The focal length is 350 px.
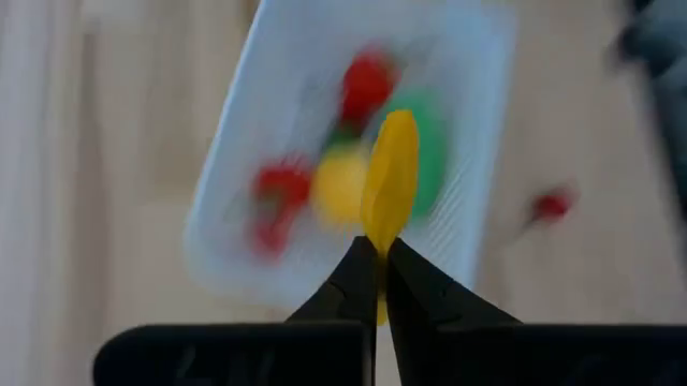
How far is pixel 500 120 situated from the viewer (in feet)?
0.949

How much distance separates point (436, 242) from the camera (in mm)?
270

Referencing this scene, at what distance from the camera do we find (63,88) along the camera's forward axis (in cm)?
27.7

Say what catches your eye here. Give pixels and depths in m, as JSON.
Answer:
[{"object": "tupperware", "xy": [471, 64], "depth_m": 0.297}]

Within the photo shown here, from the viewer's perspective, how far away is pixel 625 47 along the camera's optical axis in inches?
12.05

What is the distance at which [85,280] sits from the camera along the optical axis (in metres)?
0.254

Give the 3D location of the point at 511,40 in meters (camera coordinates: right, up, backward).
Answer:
(0.144, 0.136, -0.300)

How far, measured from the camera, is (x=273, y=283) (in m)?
0.259

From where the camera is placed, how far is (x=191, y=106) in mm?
279

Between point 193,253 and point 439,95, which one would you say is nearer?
point 193,253

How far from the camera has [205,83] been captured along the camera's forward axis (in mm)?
283

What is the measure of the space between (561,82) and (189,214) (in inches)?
12.93

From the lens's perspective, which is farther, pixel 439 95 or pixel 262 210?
pixel 439 95

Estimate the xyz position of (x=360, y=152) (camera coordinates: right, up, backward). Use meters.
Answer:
(0.011, 0.035, -0.276)

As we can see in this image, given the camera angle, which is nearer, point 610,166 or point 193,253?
point 193,253

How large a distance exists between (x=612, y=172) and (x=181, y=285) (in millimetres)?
355

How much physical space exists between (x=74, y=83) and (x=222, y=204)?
0.522 ft

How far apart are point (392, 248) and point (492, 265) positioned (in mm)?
204
